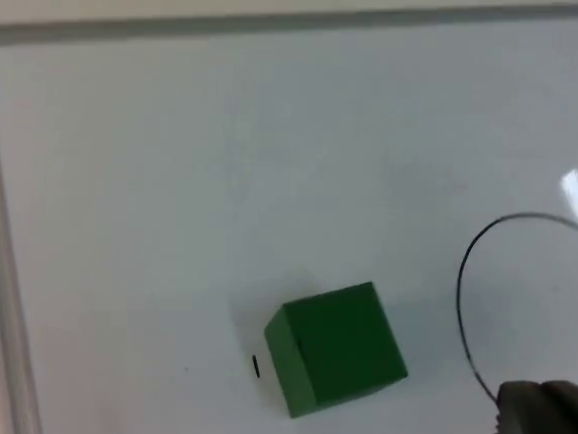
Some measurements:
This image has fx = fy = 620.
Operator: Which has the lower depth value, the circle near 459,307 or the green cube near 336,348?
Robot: green cube
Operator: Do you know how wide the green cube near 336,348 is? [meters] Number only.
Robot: 0.064
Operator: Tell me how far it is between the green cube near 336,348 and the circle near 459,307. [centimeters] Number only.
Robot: 11.7
